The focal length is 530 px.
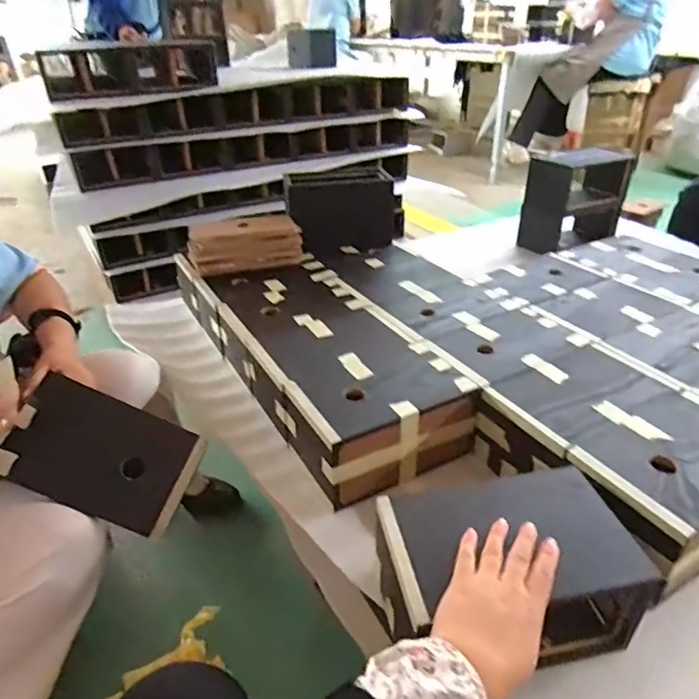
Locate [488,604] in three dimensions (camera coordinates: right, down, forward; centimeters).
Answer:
(10.6, 19.4, 40.0)

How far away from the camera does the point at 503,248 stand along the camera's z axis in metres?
1.45

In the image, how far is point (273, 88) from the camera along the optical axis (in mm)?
1624

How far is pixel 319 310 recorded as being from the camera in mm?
867

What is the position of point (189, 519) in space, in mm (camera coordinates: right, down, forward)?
(-324, 345, 1070)

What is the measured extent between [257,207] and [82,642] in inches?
48.97

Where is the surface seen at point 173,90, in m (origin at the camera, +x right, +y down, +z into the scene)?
(-0.477, -0.701, 1.428)

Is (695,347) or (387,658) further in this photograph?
(695,347)

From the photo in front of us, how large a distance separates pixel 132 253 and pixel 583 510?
4.792ft

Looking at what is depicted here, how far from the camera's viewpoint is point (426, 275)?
98.7 cm

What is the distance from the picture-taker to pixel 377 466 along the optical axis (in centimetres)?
64.6

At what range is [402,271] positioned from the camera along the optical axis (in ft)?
3.31

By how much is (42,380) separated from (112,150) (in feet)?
3.45

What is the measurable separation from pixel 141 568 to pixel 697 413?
3.259 feet

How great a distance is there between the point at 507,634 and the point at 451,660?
0.194 feet

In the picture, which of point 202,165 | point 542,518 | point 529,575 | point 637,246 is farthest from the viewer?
point 202,165

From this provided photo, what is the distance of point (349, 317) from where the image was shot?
84.5cm

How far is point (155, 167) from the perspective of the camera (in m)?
1.56

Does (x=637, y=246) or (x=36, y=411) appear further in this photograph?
(x=637, y=246)

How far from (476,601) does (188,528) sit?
31.87 inches

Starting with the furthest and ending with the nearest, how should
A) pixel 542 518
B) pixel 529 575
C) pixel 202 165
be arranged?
pixel 202 165
pixel 542 518
pixel 529 575

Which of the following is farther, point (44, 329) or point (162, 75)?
point (162, 75)

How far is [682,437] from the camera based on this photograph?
589mm
